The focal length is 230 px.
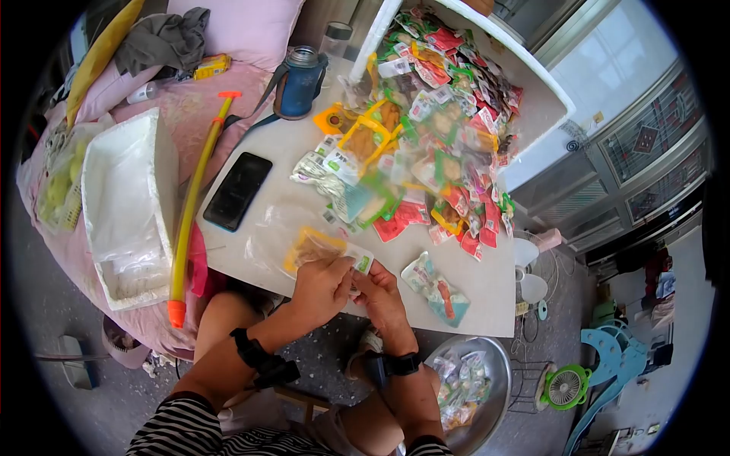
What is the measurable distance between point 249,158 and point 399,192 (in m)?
0.320

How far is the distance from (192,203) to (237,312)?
0.700 ft

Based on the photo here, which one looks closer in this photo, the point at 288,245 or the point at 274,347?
the point at 274,347

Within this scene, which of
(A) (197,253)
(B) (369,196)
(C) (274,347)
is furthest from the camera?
(B) (369,196)

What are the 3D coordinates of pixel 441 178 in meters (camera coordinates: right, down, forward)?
(0.166, -0.111, 0.488)

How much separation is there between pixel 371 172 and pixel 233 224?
296mm

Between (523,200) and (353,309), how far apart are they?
1.410m

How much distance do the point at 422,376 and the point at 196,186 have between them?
0.530 m

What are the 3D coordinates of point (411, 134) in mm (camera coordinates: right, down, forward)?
(104, -216, 496)

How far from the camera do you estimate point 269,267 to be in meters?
0.357

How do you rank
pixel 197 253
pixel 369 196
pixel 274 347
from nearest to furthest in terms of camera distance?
pixel 274 347 < pixel 197 253 < pixel 369 196

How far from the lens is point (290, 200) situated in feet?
1.384

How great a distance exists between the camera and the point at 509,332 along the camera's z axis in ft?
1.626

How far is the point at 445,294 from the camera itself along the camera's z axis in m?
0.445

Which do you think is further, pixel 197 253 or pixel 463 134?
pixel 463 134

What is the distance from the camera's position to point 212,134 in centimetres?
41.5

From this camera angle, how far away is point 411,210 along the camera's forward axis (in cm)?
49.1

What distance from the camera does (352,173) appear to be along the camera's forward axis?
0.463 meters

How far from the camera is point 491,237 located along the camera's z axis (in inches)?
21.47

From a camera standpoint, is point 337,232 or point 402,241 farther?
point 402,241

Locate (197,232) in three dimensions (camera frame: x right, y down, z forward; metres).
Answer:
(-0.299, 0.007, 0.333)

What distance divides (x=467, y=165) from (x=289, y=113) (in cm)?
43.6

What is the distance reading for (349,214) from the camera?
0.445m
